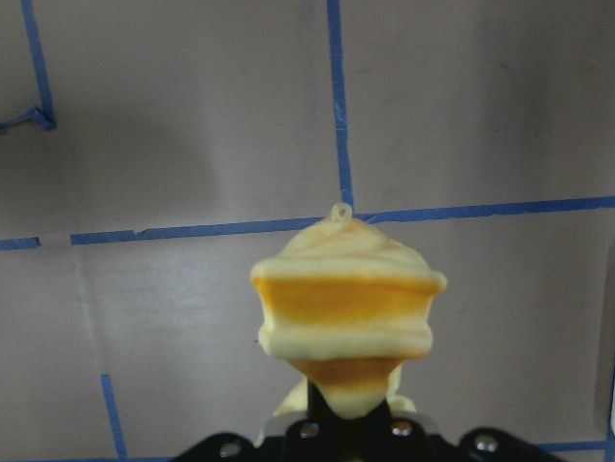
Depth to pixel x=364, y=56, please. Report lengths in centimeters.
35.6cm
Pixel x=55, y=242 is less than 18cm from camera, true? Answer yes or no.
no
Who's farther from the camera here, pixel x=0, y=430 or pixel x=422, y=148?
pixel x=0, y=430
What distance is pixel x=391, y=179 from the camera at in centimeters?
37.9cm
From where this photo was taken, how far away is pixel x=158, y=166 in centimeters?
38.6cm
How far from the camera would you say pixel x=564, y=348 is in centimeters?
40.9cm
